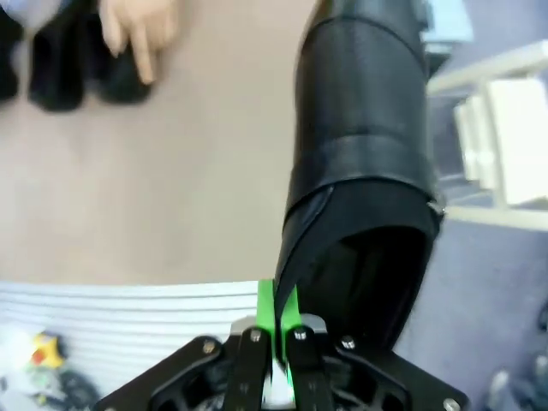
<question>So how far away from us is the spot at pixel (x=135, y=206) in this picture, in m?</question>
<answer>0.431m.</answer>
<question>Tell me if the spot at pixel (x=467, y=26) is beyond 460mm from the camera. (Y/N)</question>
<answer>Y</answer>
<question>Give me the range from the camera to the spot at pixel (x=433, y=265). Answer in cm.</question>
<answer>It's about 130.0cm away.</answer>
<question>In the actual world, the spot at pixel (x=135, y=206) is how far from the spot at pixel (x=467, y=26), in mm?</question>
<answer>Approximately 1034mm.</answer>
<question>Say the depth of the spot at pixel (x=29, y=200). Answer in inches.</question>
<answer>Estimated at 17.5in.</answer>
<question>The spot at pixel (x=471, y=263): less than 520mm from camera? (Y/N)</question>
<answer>N</answer>
